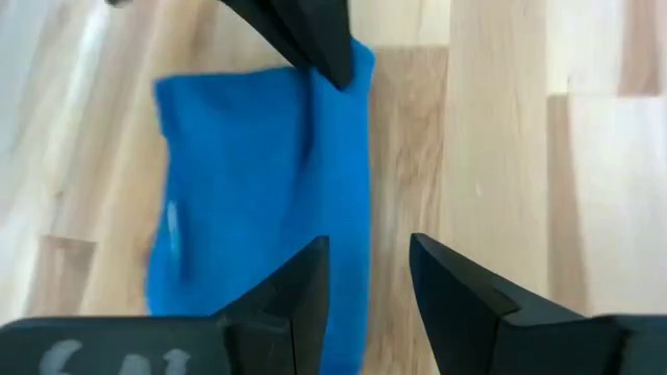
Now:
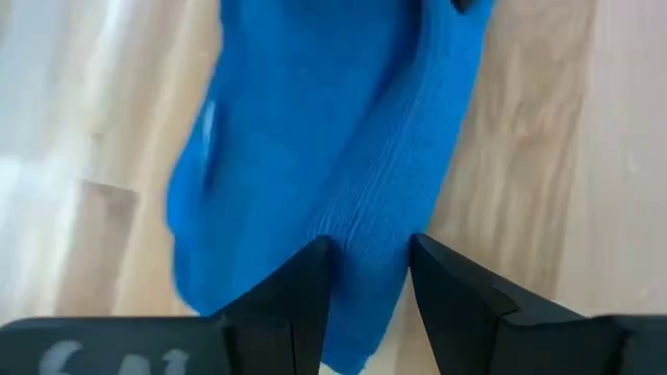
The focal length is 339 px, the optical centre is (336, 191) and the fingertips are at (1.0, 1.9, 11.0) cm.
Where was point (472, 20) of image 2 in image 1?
[354, 95]
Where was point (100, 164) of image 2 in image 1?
[60, 220]
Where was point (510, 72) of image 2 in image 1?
[391, 127]
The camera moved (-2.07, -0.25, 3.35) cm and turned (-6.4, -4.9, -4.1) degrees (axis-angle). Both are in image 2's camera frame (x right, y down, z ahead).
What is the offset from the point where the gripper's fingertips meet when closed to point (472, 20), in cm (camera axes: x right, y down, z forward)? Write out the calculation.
Match in image 1: (354, 95)
Lens distortion: small
Without the rotation = (354, 95) rotated by (6.4, 4.9, 4.1) degrees = (393, 54)
Shift in x = 393 - 472 = -79 px
Pixels from centre = 393 - 336 = 57 px
Depth = (focal length * move right - pixels from centre * move ahead) / shift = (339 * (-2.07) - 57 * 3.35) / (-79) = (-701.73 - 190.95) / (-79) = -892.68 / (-79) = 11.3 cm
Right of the camera = (x - centre x) * depth / focal length = (472 - 336) * 11.3 / 339 = 4.5 cm
Down from the camera = (y - centre y) * depth / focal length = (20 - 191) * 11.3 / 339 = -5.7 cm
From the fingertips = (right, down, depth) - fingertips = (4.5, -5.7, 11.3) - (1.0, 1.9, 11.0) = (3.5, -7.6, 0.3) cm
If I closed now, would that point be between the fingertips? no
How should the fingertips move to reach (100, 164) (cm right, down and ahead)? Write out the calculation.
Match in image 1: (60, 220)
Lens distortion: small
Without the rotation = (60, 220) rotated by (6.4, 4.9, 4.1) degrees = (105, 164)
Shift in x = 105 - 100 = 5 px, too small to triangulate
Depth ≈ 17.1 cm
Right of the camera ≈ -12.1 cm
Down from the camera ≈ -1.4 cm
From the fingertips = (right, down, depth) - fingertips = (-12.1, -1.4, 17.1) - (1.0, 1.9, 11.0) = (-13.1, -3.3, 6.1) cm
If I closed now, would that point be between the fingertips? no
